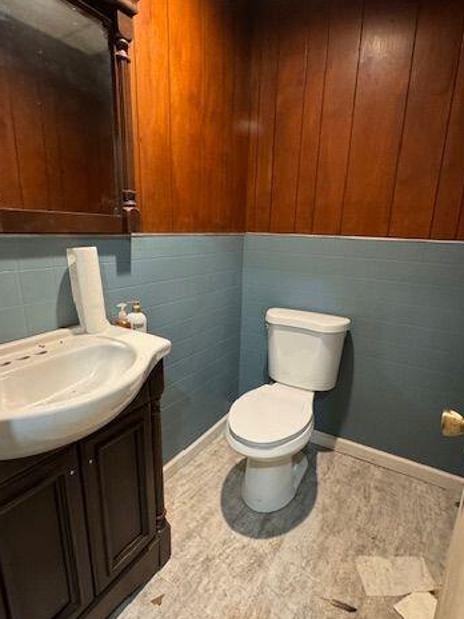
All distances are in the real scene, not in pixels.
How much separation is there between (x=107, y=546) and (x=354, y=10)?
235 centimetres

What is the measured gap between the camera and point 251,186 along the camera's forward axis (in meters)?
1.98

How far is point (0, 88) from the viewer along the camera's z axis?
97 cm

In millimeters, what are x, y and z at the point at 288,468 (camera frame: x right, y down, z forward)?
(258, 725, 1511)

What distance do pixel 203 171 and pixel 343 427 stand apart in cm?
158

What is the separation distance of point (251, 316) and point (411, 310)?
0.89 m

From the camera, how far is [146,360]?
95 centimetres

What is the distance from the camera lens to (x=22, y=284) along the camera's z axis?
102 centimetres

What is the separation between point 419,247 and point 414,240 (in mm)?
40

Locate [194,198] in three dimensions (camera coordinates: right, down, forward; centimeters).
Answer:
(-18, -52, 162)

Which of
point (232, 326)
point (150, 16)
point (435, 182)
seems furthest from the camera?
point (232, 326)

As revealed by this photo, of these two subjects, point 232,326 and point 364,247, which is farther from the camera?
point 232,326

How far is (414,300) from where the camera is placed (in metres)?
1.63

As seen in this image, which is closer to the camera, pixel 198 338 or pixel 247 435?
pixel 247 435

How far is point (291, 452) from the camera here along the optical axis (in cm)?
136

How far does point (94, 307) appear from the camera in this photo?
1.13 metres

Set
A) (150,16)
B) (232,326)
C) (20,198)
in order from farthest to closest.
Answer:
(232,326)
(150,16)
(20,198)

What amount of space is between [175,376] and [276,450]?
0.60 m

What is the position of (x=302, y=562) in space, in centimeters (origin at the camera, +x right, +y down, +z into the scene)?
(27, 99, 129)

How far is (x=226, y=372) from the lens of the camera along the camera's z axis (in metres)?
2.08

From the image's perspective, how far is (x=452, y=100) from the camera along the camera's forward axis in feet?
4.74

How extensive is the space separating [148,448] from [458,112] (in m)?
1.83

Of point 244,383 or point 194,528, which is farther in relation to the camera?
point 244,383
